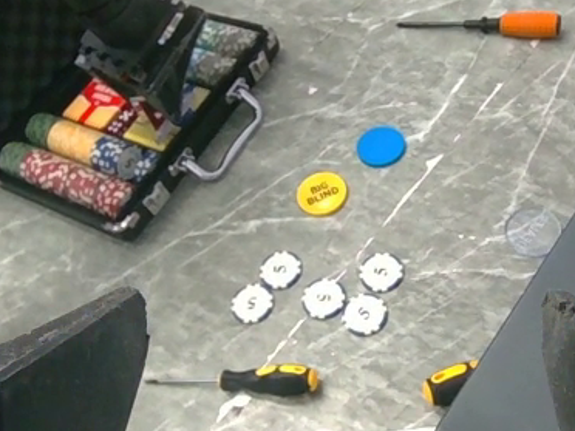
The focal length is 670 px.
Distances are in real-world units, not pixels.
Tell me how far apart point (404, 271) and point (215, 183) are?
23.3 cm

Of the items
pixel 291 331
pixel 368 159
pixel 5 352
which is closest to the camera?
pixel 5 352

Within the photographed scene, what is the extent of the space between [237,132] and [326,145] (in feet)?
0.355

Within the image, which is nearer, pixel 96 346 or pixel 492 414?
pixel 96 346

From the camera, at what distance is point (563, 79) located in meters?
0.672

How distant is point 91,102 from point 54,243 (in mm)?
175

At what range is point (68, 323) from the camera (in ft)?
0.399

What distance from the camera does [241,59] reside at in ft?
2.483

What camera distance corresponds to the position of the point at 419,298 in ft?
1.908

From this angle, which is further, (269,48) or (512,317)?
(269,48)

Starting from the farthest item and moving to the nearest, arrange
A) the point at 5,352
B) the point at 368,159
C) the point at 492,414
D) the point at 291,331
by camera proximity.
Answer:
1. the point at 368,159
2. the point at 291,331
3. the point at 492,414
4. the point at 5,352

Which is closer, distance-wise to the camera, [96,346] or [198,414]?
[96,346]

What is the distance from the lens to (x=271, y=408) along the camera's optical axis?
0.564m

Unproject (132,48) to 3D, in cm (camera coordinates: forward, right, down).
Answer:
(63.7, -14.1, -15.3)

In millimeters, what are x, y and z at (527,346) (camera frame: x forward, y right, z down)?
(218, 81, 44)

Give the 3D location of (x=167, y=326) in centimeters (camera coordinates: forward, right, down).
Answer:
(63.8, -10.9, 10.3)

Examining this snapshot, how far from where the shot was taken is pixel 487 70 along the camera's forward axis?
0.708 m

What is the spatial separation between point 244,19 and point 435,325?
0.492 metres

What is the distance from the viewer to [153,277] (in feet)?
2.217

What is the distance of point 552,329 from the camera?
13.4 cm

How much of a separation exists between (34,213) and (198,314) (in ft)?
0.827

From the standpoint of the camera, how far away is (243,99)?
2.459 ft

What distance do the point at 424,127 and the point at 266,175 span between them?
0.563 feet
